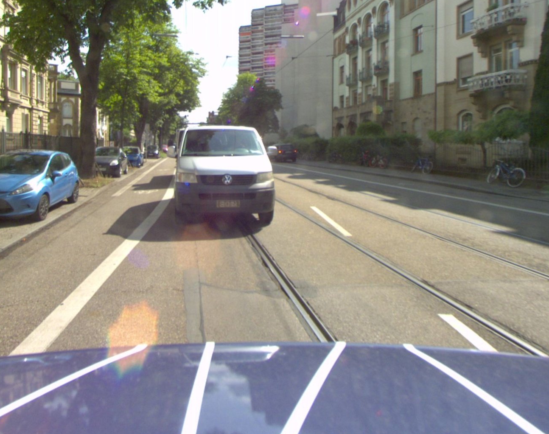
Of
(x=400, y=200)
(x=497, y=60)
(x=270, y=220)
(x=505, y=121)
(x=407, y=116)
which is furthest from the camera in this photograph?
(x=407, y=116)

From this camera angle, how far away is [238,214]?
6.63 meters

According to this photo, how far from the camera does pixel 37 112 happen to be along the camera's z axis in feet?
103

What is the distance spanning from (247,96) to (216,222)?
187 ft

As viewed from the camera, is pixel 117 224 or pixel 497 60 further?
pixel 497 60

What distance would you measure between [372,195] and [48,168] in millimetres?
9660

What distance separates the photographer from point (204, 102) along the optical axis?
189 feet

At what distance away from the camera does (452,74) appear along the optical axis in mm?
27566

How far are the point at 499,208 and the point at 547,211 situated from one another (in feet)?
3.30

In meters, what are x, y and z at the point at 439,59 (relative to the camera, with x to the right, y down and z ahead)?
(11.47, -11.27, 28.22)

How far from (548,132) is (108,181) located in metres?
16.1

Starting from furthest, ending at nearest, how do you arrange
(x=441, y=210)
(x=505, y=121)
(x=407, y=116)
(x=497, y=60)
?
(x=407, y=116)
(x=497, y=60)
(x=505, y=121)
(x=441, y=210)

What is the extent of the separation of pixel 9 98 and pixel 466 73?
1275 inches

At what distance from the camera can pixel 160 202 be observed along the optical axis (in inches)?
431

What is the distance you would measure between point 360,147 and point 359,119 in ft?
31.4

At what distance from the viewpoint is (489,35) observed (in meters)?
23.0

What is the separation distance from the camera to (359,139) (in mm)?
28143

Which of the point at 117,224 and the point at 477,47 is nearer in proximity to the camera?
the point at 117,224

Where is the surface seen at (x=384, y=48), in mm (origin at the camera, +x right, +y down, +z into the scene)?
(9800, -15389, 35224)

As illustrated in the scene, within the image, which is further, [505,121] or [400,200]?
[505,121]

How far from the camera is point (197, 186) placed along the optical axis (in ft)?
21.5

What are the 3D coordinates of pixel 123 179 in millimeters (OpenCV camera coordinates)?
(-7270, -1719, 17522)

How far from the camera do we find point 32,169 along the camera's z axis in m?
9.36
